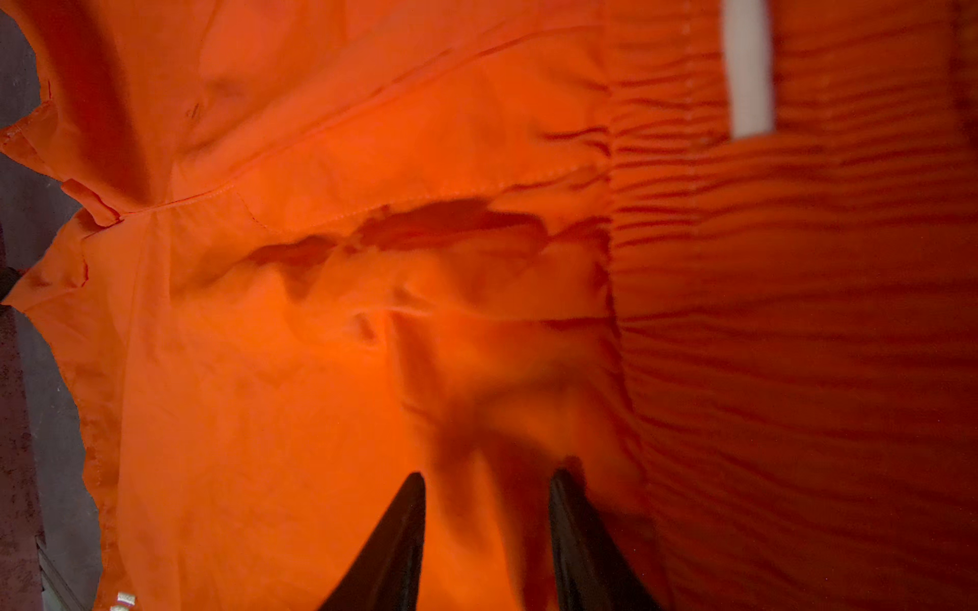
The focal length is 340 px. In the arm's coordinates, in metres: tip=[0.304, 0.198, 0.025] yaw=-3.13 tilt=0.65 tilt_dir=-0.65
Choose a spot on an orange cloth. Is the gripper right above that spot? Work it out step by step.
Orange cloth: at (433, 243)
Spot straight below the gripper: (499, 472)
Gap right in the image ≈ -0.017 m
Gap up in the image ≈ 0.064 m
Image right, in the arm's axes = (cos(yaw), sin(yaw)) = (cos(-3.13), sin(-3.13)) = (-1.000, -0.012)
Image up, in the arm's axes = (-sin(yaw), cos(yaw)) = (0.012, -1.000)
Move = gap right × image right + gap up × image up = -0.017 × (-1.000, -0.012) + 0.064 × (0.012, -1.000) = (0.018, -0.064) m
Goal = tip + move = (0.304, 0.198) + (0.018, -0.064) = (0.322, 0.134) m
Length of the move = √(0.018² + (-0.064)²) = 0.066 m
Lined up (within 0.02 m)? 0.066 ≥ 0.02, so no
